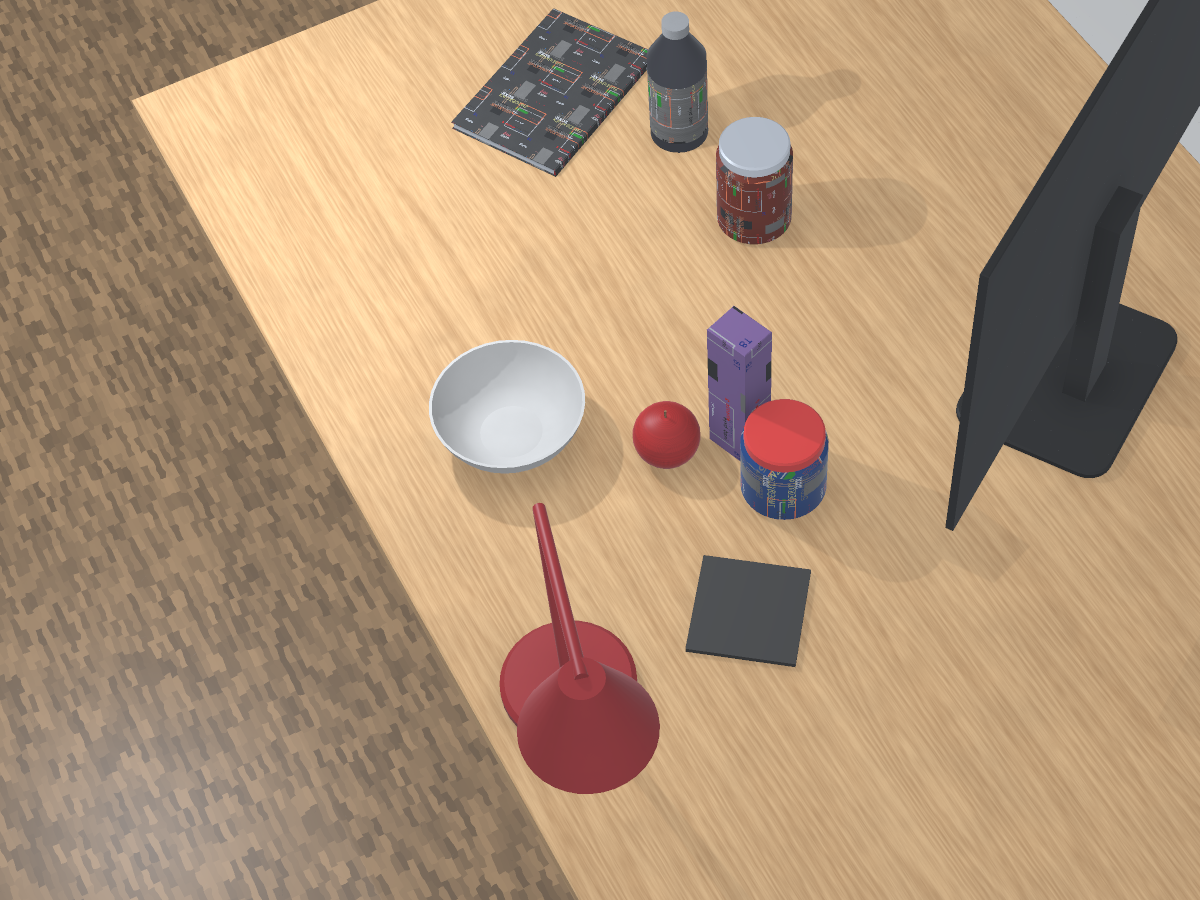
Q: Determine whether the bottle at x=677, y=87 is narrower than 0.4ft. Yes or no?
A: yes
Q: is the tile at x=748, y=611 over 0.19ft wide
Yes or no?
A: yes
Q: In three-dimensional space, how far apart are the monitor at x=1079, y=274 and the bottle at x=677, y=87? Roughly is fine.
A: 2ft
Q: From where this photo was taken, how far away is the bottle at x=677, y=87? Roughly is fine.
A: 8ft
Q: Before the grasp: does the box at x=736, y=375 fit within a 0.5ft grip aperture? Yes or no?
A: yes
